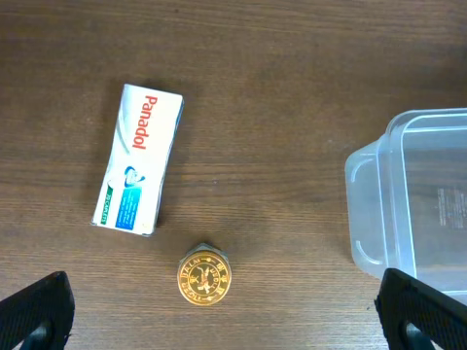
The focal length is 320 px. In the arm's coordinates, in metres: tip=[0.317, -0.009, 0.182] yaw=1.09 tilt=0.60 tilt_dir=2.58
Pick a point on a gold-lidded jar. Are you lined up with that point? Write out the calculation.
Gold-lidded jar: pixel (204, 272)
Where the gripper would land if lowered straight down: (215, 243)
Gap right in the image ≈ -0.008 m
Gap up in the image ≈ -0.017 m
Image right, in the arm's axes = (cos(yaw), sin(yaw)) = (cos(1.09), sin(1.09)) = (0.462, 0.887)
Image up, in the arm's axes = (-sin(yaw), cos(yaw)) = (-0.887, 0.462)
Move = gap right × image right + gap up × image up = -0.008 × (0.462, 0.887) + (-0.017) × (-0.887, 0.462) = (0.011, -0.015) m
Target = tip + move = (0.317, -0.009) + (0.011, -0.015) = (0.328, -0.024) m
Length of the move = √(0.011² + (-0.015)²) = 0.019 m
Lined up (within 0.02 m)? 0.019 < 0.02, so yes
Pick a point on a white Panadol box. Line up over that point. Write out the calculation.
White Panadol box: pixel (151, 107)
Where the gripper would land if lowered straight down: (215, 243)
Gap right in the image ≈ -0.057 m
Gap up in the image ≈ 0.115 m
Image right, in the arm's axes = (cos(yaw), sin(yaw)) = (cos(1.09), sin(1.09)) = (0.462, 0.887)
Image up, in the arm's axes = (-sin(yaw), cos(yaw)) = (-0.887, 0.462)
Move = gap right × image right + gap up × image up = -0.057 × (0.462, 0.887) + 0.115 × (-0.887, 0.462) = (-0.128, 0.003) m
Target = tip + move = (0.317, -0.009) + (-0.128, 0.003) = (0.189, -0.006) m
Length of the move = √((-0.128)² + 0.003²) = 0.128 m
Already lined up (within 0.02 m)? 0.128 ≥ 0.02, so no
